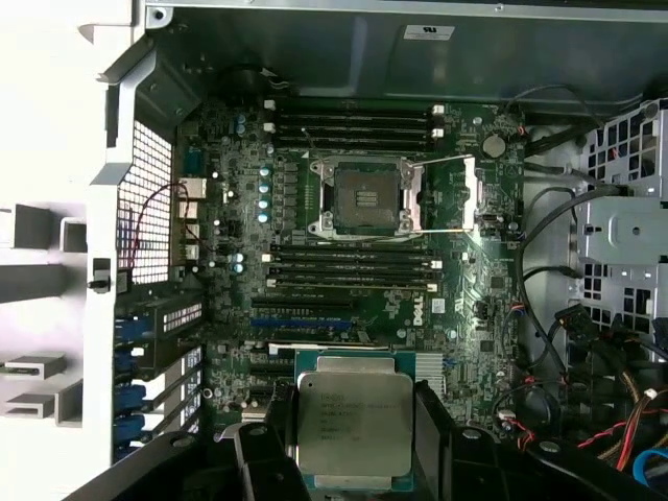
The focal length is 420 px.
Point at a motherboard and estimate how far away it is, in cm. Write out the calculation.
Pixel: (353, 224)
Endpoints: (188, 265), (512, 260)
Apparent span = √((512 − 188)² + (265 − 260)²) = 324 px
True span ≈ 29.3 cm
Depth = focal length × true span / apparent span = 420 × 29.3 / 324 = 38.0 cm
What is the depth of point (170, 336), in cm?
29.4
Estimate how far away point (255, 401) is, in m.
0.37
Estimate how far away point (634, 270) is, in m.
0.32
